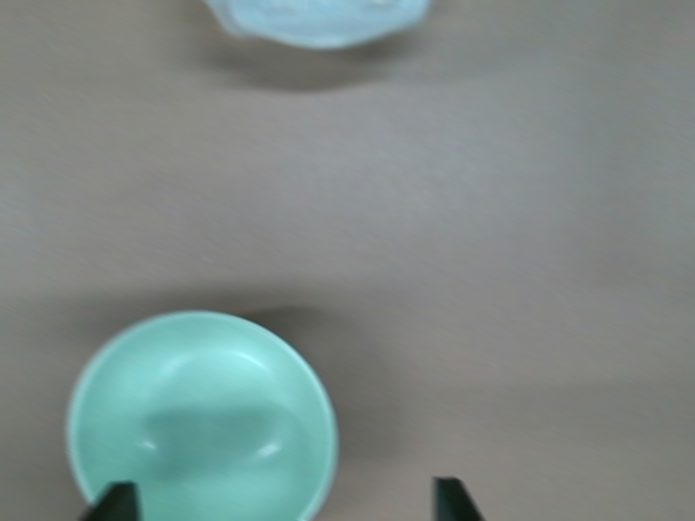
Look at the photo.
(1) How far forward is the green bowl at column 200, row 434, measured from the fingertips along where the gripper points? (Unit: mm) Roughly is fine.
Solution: ~133 mm
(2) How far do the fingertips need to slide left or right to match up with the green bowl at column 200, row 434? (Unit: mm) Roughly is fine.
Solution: Left by 59 mm
